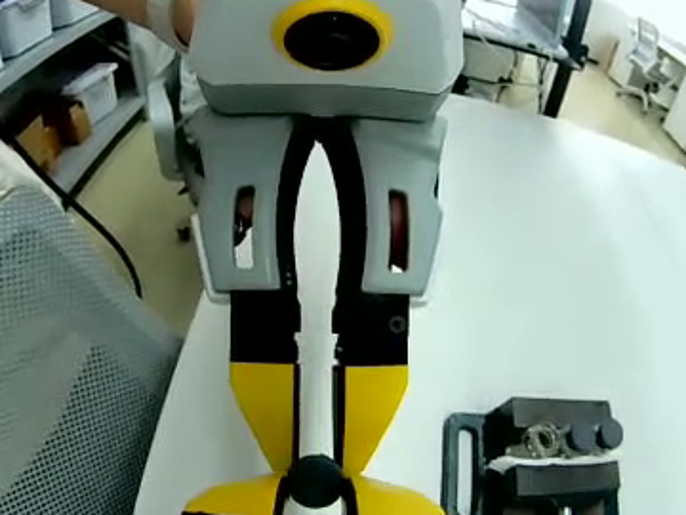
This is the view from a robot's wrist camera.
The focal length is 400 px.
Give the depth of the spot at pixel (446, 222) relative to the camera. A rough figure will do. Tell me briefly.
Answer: Approximately 0.38 metres.
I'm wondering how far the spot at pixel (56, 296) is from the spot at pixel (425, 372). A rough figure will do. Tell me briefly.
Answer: Close to 0.25 metres.
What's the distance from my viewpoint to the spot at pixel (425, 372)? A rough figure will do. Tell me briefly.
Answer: Approximately 0.27 metres.
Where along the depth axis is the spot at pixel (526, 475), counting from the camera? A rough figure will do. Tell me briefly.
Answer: I'd estimate 0.18 metres.
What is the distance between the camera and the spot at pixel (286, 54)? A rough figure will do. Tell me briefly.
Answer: Depth: 0.09 metres.
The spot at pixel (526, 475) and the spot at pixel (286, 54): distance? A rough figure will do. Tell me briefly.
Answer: Roughly 0.22 metres in a straight line.
